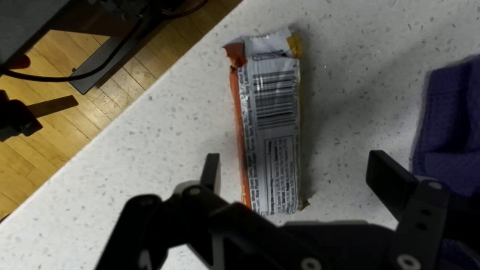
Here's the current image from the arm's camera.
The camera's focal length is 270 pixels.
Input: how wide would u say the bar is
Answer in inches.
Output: 1.5
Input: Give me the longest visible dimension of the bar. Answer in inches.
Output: 4.4
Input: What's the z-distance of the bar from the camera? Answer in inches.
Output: 6.3
